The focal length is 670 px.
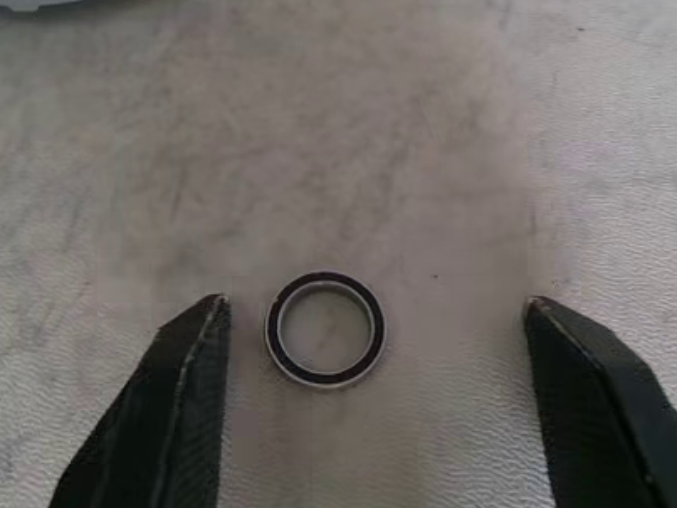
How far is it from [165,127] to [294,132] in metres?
0.03

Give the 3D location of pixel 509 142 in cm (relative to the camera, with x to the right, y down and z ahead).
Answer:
(3.3, -2.2, 13.0)

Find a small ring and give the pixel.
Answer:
(326, 328)

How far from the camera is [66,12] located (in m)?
0.14

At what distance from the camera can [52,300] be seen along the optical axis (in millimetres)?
113

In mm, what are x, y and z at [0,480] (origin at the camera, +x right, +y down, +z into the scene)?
(-52, 35, 101)

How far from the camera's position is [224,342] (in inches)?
4.22

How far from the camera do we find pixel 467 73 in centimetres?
13.6

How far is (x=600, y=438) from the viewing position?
8.1 centimetres

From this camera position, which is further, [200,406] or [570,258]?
[570,258]

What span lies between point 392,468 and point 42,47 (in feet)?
0.35

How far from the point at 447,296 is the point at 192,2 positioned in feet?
0.28

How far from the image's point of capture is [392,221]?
123mm

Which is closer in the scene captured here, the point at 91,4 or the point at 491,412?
the point at 491,412

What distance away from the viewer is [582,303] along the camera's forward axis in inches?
4.61

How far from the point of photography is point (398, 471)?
0.10 m

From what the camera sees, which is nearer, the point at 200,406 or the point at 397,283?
the point at 200,406

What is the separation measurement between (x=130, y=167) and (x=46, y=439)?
0.05 metres
